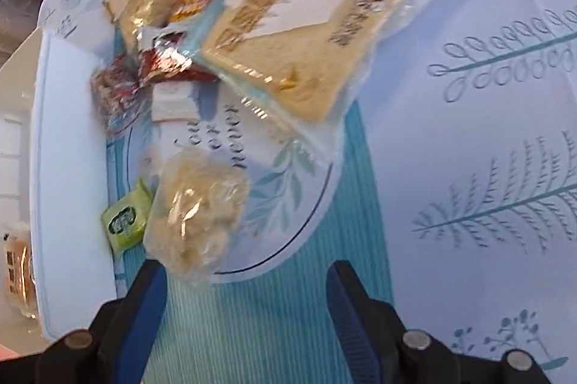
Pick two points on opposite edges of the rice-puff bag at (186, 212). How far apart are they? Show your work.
Physical span: about 6.2 cm
Edge pixels: (154, 197), (231, 234)
Apparent span = sqrt((231 - 154)^2 + (234 - 197)^2) = 85 px
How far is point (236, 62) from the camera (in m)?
0.222
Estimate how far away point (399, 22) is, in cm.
20.5
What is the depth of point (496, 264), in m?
0.168
